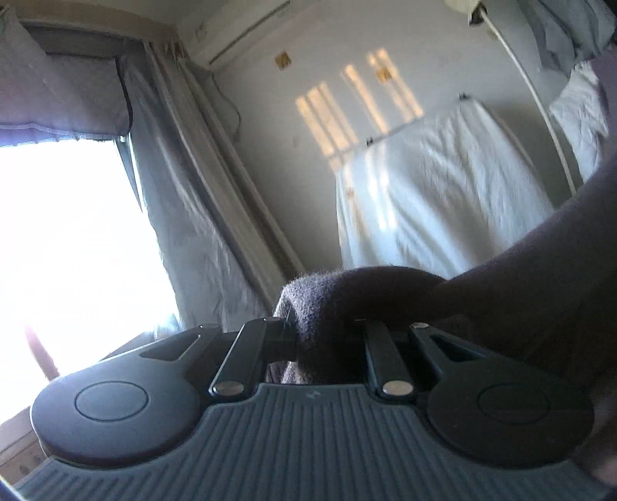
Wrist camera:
In the real scene, the spot at pixel [180, 219] and the spot at pixel [155, 141] are separated by 17 inches, point to point.
Depth-wise, of the spot at pixel [254, 126] and the spot at pixel [428, 463], the nearer is the spot at pixel [428, 463].
In this image, the depth of the spot at pixel [277, 349] is roughly 4 inches.
The segment joining the spot at pixel [303, 194] and the spot at pixel [513, 220] has a length of 40 inches.
In camera coordinates, the spot at pixel [155, 141] has a depth of 47 inches.
Checking the spot at pixel [513, 220] against the spot at pixel [180, 219], the farther from the camera turns out to be the spot at pixel [180, 219].
